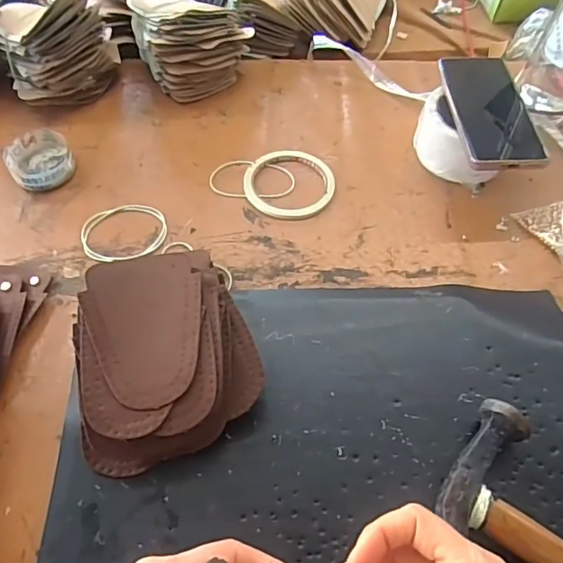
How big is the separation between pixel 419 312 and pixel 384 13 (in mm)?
521

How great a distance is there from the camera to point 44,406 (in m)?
0.412

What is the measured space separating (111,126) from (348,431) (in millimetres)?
443

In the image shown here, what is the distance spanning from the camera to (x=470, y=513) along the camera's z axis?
33.1 cm

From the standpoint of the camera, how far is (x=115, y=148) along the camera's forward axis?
586mm

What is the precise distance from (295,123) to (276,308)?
0.874 ft

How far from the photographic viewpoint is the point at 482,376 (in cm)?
40.9

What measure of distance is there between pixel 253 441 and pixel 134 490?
3.45 inches

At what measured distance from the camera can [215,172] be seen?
0.561m

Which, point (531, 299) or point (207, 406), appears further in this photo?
point (531, 299)

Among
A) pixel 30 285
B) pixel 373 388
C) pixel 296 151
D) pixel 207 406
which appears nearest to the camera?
pixel 207 406

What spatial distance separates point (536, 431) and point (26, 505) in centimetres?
37.5

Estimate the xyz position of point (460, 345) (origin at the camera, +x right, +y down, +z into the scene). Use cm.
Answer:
(14.6, 5.2, 42.4)

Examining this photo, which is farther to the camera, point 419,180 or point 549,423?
point 419,180

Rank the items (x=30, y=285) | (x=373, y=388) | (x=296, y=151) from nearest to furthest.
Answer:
(x=373, y=388)
(x=30, y=285)
(x=296, y=151)

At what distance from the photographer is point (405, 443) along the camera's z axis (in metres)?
0.380

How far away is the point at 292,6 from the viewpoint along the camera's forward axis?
0.694m

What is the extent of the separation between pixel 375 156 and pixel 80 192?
31.9 cm

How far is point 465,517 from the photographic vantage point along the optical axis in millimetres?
325

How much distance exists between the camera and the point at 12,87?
24.04 inches

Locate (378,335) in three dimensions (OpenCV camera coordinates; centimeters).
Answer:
(7.9, 4.4, 42.6)

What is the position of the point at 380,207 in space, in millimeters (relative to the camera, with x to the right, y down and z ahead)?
(102, -76, 536)

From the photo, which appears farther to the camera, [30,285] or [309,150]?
[309,150]
